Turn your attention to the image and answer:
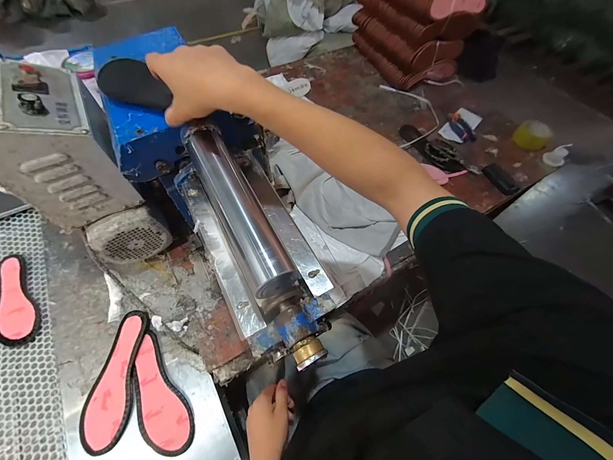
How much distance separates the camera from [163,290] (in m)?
0.607

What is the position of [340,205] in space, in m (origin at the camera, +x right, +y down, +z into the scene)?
(0.089, -0.066, 0.698)

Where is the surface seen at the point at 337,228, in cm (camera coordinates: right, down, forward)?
(8.0, -0.4, 67.8)

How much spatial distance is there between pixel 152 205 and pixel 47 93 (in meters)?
0.253

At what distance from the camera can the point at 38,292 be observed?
62.1 centimetres

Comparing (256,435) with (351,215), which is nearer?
(256,435)

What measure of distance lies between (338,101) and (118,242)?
32.66 inches

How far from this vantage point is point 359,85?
1.046m

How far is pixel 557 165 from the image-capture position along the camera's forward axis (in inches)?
34.43

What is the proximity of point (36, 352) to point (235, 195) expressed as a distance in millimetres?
617

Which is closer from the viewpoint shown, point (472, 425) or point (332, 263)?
point (472, 425)

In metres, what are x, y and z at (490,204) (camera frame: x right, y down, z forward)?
(0.533, -0.075, 0.763)

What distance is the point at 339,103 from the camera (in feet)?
3.144

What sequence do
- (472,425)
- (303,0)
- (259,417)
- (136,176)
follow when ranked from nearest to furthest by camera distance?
(472,425)
(136,176)
(259,417)
(303,0)

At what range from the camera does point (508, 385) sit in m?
0.188

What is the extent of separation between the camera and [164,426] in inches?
18.60

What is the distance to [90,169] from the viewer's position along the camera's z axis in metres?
0.423

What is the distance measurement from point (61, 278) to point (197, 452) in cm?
49.0

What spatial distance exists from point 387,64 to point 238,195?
1.042 m

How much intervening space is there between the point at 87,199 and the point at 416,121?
3.162ft

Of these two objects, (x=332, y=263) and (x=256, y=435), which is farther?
(x=332, y=263)

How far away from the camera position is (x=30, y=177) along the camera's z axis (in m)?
0.387

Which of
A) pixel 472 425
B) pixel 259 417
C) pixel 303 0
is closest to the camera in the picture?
pixel 472 425
